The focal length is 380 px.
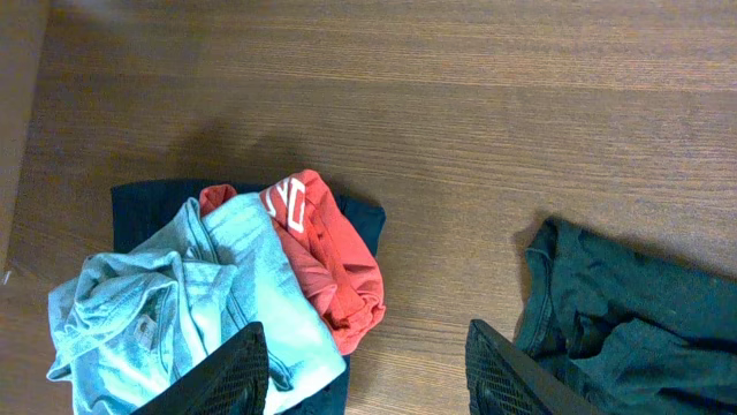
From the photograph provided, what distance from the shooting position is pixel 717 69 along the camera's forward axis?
13.23 inches

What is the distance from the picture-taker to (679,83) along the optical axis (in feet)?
1.120

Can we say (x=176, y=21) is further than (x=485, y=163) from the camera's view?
Yes

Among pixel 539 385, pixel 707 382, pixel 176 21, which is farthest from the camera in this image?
pixel 176 21

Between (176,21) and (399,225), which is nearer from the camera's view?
(399,225)

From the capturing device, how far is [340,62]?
0.416 metres

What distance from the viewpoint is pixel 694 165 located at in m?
0.333

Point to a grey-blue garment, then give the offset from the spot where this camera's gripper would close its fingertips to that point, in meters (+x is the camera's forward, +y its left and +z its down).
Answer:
(173, 306), offset (0.175, 0.142, 0.037)

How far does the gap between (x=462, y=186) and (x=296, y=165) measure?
0.180 m

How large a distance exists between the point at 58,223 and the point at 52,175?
6.5cm

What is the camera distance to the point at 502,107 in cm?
37.4

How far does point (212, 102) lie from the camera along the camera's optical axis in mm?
447

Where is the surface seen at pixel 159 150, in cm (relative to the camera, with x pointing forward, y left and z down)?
(45.7, 25.8, -7.1)

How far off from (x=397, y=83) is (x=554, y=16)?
0.551ft

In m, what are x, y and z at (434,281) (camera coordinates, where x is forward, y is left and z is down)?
(0.373, -0.065, 0.073)

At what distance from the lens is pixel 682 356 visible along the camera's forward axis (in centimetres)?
30.8

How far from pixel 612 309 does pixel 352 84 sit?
335mm

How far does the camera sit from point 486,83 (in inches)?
14.94
